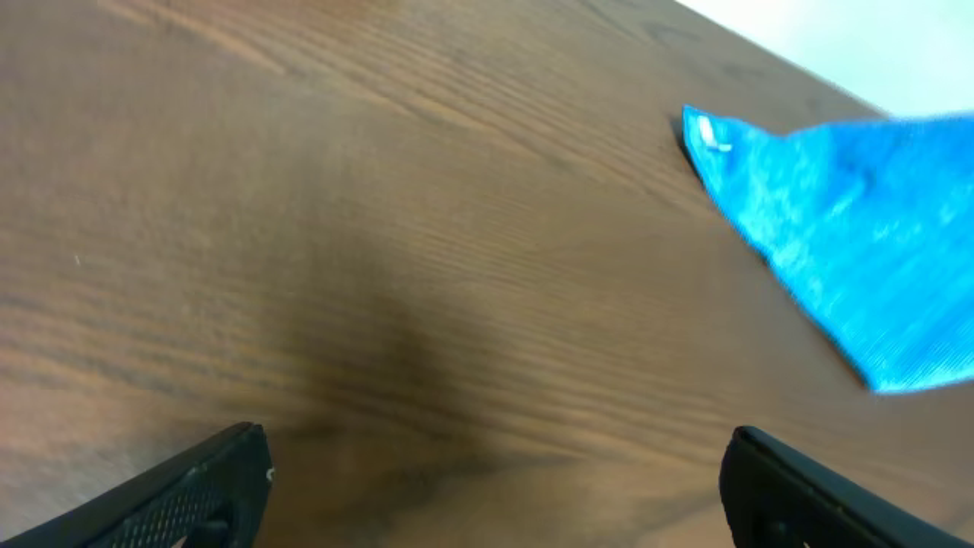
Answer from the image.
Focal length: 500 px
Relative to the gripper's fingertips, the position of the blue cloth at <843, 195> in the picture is higher.
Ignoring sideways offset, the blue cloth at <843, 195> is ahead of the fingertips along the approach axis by 295 mm.
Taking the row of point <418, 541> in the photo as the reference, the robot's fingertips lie above it.
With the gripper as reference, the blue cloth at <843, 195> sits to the right.
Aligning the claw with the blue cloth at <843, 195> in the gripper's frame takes 271 mm right and 38 mm down.
